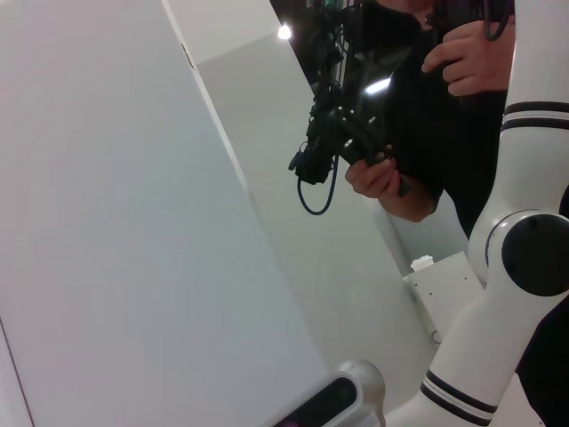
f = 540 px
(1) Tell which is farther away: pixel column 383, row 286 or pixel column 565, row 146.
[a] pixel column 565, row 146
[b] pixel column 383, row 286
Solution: [b]
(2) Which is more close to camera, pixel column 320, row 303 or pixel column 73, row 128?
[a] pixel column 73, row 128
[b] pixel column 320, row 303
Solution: [a]
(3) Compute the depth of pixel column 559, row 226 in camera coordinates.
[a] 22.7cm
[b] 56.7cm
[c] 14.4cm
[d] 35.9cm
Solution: [d]
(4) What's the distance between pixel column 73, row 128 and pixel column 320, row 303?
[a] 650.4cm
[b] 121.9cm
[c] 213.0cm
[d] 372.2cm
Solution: [b]
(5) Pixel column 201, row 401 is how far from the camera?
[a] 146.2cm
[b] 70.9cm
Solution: [b]
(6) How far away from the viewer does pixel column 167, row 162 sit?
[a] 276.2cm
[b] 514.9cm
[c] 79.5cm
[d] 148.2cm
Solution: [c]
